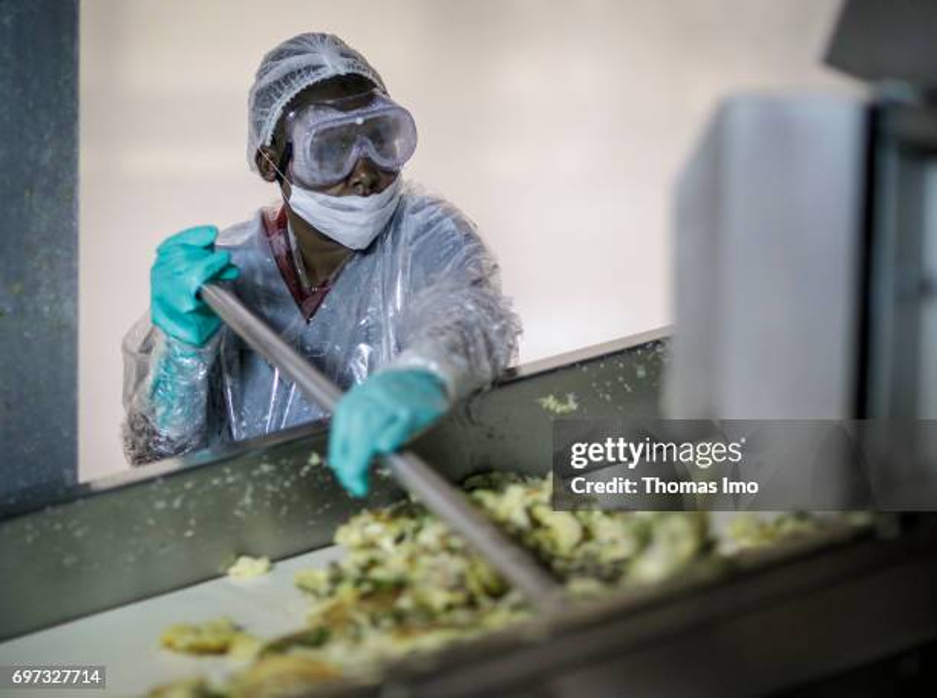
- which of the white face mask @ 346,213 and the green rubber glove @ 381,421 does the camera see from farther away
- the white face mask
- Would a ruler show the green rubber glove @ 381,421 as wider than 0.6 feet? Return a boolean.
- false
